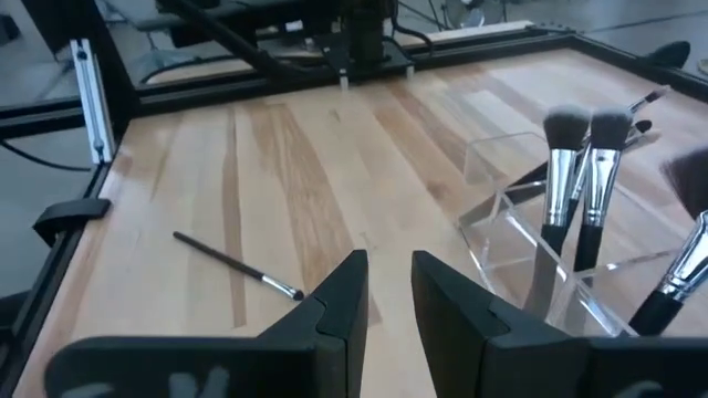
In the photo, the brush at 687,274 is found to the right of the gripper.
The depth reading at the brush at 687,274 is 16.2cm.
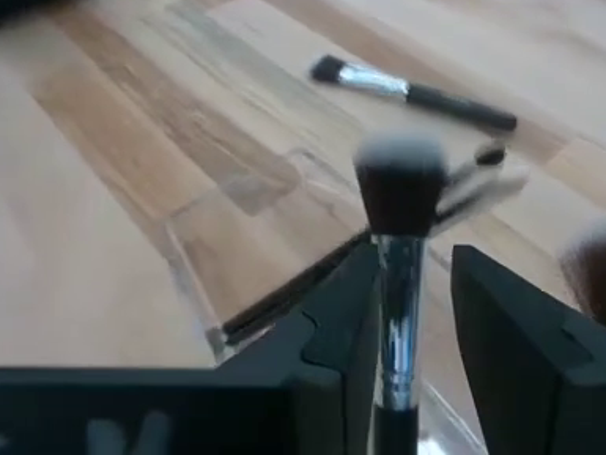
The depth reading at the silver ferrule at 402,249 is 12.3cm.
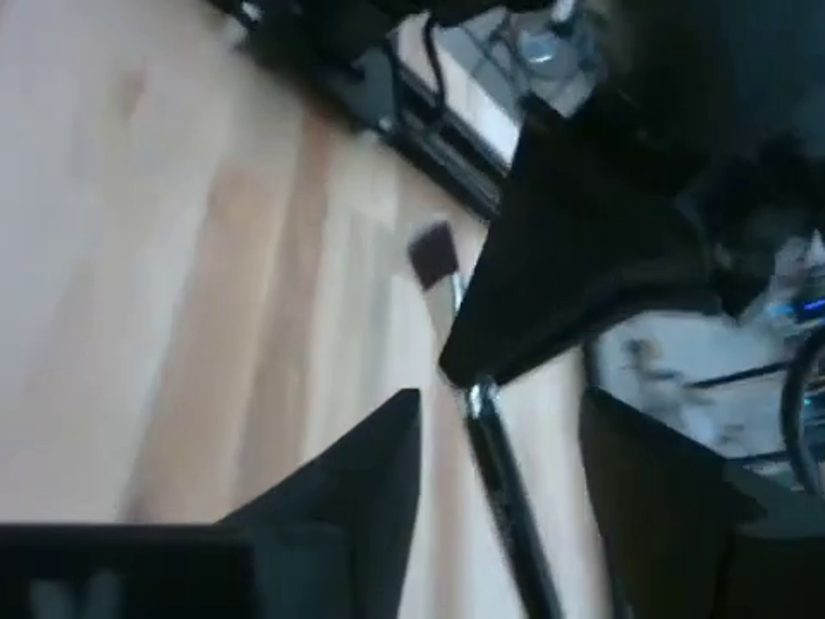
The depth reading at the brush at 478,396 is 14.9cm.
